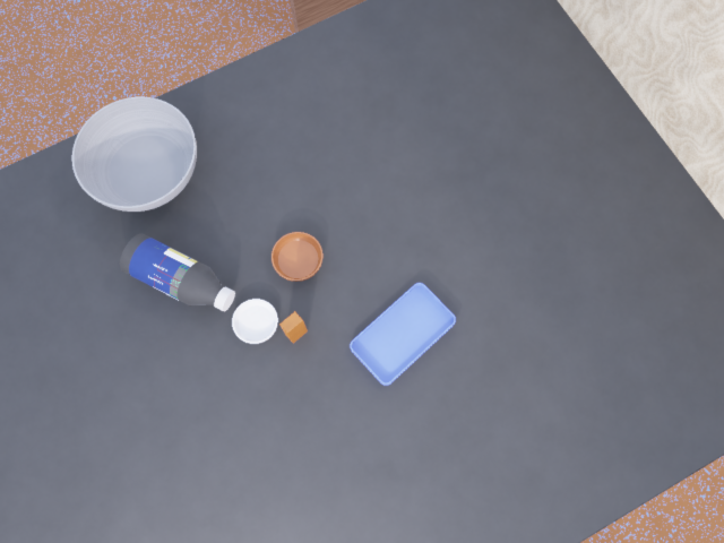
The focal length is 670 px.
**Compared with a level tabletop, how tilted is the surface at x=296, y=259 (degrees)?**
0°

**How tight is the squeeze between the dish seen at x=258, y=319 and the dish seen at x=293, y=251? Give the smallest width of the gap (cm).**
4.0 centimeters

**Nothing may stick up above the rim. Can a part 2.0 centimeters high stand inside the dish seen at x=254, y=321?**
No

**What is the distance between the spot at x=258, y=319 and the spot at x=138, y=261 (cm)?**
17.5 centimeters

